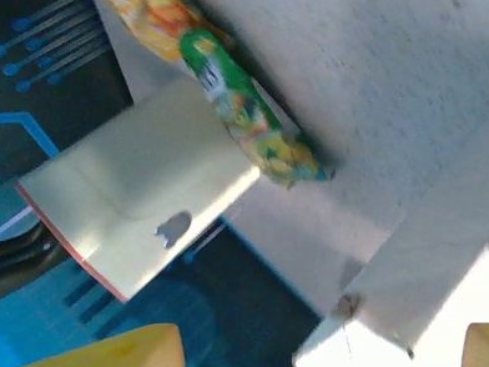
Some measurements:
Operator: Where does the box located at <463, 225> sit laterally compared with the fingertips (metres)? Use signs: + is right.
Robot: 0.052
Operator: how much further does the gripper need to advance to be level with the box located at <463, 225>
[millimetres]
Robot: 80
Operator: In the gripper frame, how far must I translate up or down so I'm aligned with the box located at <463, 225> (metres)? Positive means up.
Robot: -0.024
